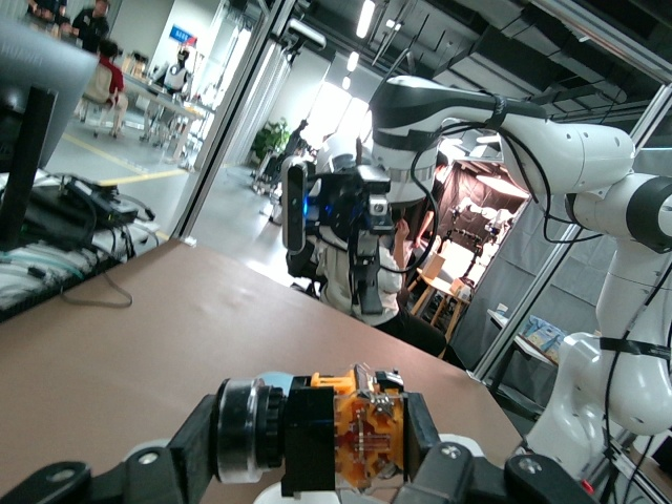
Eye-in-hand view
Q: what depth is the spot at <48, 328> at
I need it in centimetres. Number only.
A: 69.0
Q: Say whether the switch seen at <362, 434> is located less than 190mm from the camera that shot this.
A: Yes.
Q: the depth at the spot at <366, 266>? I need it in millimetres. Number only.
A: 491
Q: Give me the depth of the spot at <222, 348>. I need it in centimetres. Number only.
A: 88.6
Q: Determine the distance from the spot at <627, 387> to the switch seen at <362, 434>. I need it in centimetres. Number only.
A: 79.4
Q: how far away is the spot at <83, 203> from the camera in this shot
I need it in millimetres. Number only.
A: 1106
